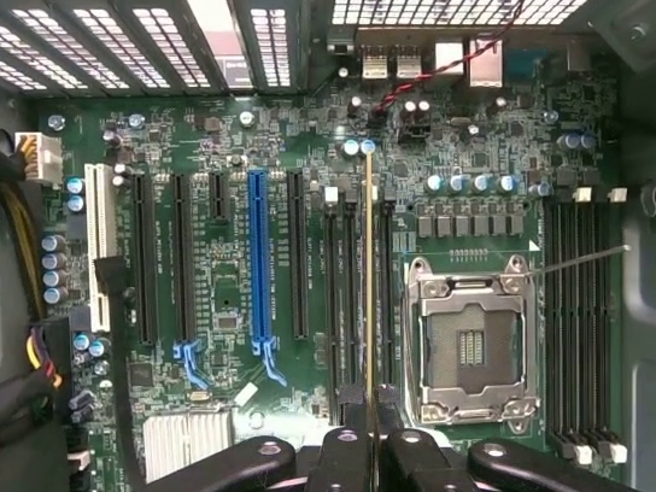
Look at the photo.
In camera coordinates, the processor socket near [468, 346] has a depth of 0.263 m.
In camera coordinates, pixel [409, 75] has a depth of 0.248 m.
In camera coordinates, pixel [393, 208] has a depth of 0.248 m.
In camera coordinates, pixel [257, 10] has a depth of 0.165 m.
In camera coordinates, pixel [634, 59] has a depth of 0.213 m.
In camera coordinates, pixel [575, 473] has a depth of 0.090 m.
